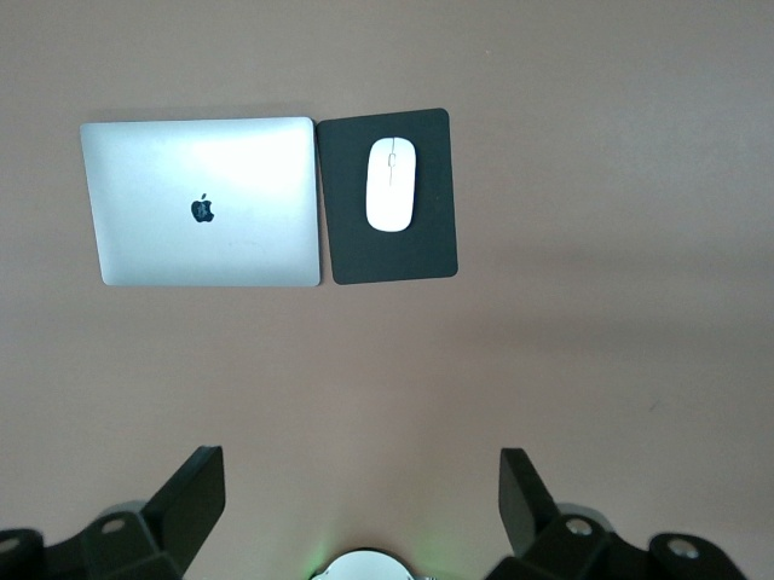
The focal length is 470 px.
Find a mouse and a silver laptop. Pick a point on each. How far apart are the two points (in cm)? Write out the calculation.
Mouse: pixel (393, 154), depth ≈ 57.1 cm
Silver laptop: pixel (202, 202), depth ≈ 60.3 cm
Difference across the image ≈ 25.2 cm
Depth difference = 60.3 - 57.1 = 3.2 cm
Distance = √(difference across the image² + depth difference²) = √(25.2² + 3.2²) = 25.4 cm
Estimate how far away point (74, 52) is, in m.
0.580
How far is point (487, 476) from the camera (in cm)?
67.1
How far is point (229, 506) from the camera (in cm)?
71.1
